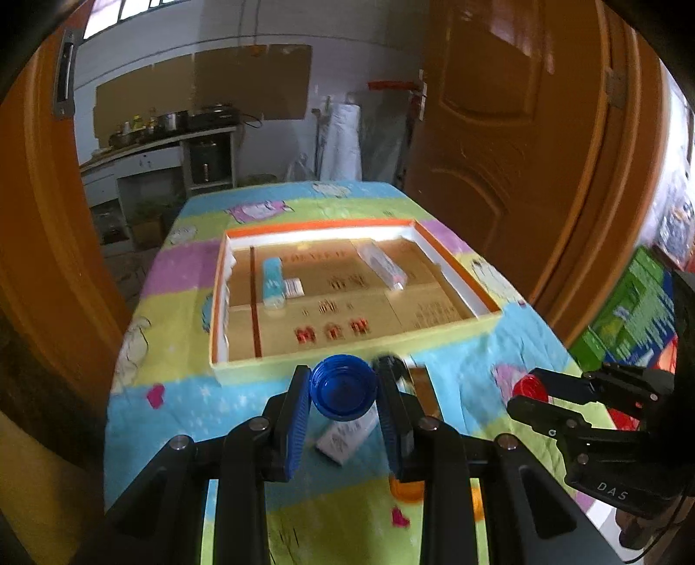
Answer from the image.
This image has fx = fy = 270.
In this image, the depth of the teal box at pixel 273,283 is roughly 28.3 centimeters.
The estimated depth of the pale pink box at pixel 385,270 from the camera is 31.3 centimeters.
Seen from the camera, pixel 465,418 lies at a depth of 20.1 centimeters.
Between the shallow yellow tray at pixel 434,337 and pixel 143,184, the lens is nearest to the shallow yellow tray at pixel 434,337.
